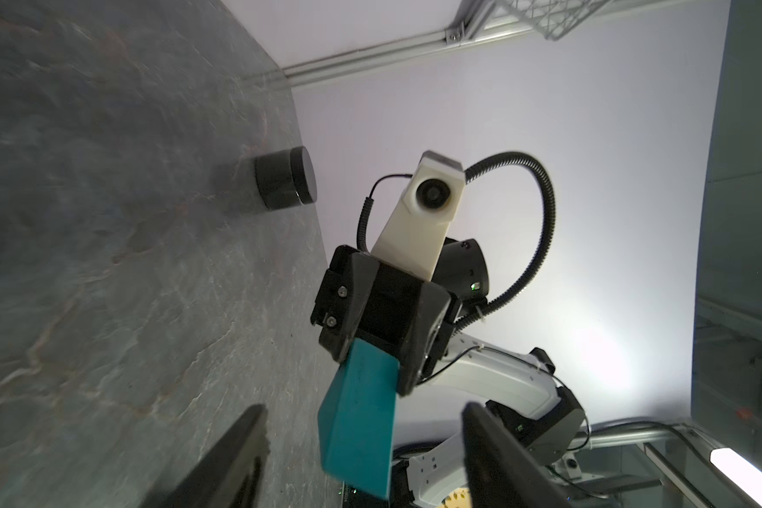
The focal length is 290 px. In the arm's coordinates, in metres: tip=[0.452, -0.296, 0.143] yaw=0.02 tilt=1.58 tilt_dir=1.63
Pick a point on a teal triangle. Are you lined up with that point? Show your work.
Teal triangle: at (356, 428)
Spot straight below the gripper: (35, 478)
Offset right in the image ~ 0.020 m
Offset up in the image ~ 0.012 m
Image right, in the arm's axes = (cos(yaw), sin(yaw)) = (cos(0.02), sin(0.02)) = (1.000, 0.020)
Image up, in the arm's axes = (-sin(yaw), cos(yaw)) = (-0.020, 1.000)
Move = offset right * image right + offset up * image up = 0.020 * (1.000, 0.020) + 0.012 * (-0.020, 1.000) = (0.020, 0.012) m
New position = tip + move = (0.452, -0.296) + (0.020, 0.012) = (0.472, -0.284) m
Length of the move = sqrt(0.020**2 + 0.012**2) = 0.023 m
Lined up (within 0.02 m)? 0.023 >= 0.02, so no
